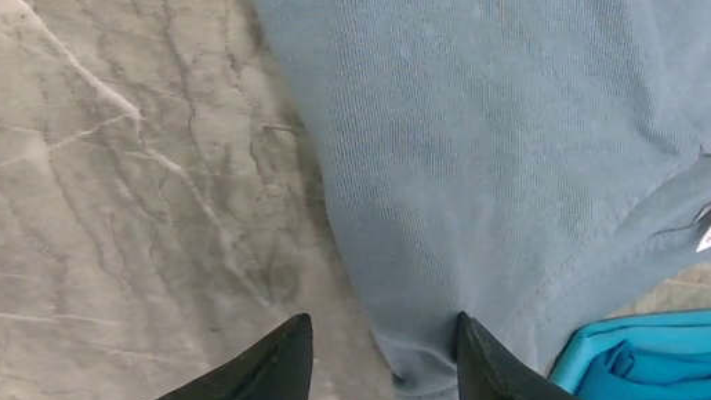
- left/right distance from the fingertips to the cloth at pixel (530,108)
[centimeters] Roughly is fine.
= 4 right
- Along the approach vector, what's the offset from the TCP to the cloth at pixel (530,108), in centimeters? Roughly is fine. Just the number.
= 4
